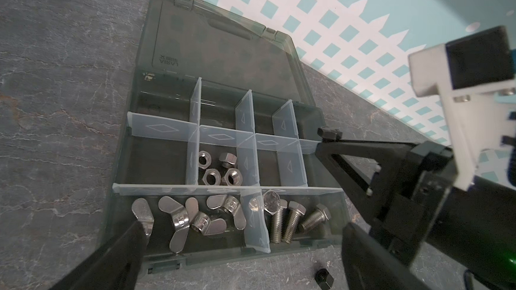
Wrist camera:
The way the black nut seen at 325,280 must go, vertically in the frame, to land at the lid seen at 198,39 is up.
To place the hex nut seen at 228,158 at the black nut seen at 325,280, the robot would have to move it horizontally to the right in the image.
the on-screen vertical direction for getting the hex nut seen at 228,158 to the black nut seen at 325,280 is down
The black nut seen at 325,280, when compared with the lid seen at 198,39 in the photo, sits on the right.
